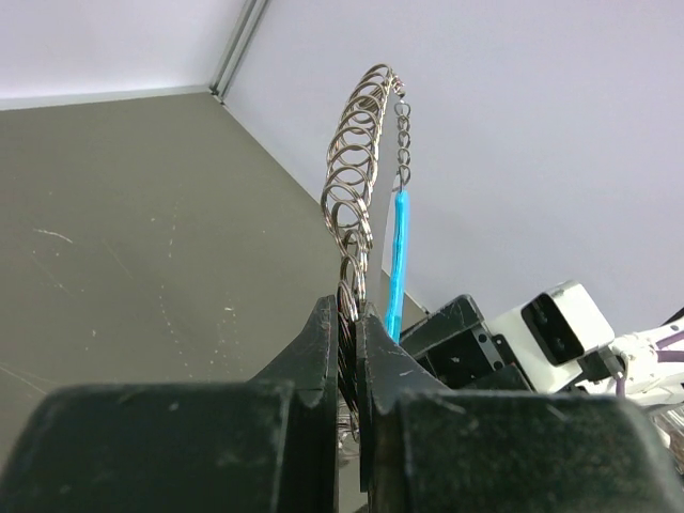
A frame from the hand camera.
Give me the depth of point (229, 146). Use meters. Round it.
0.77 meters
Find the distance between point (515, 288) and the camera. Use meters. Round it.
0.76 meters
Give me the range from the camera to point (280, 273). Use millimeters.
652 millimeters
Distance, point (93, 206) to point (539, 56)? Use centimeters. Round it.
66 centimeters
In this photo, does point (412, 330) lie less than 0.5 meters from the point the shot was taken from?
yes
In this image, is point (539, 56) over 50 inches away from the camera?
no
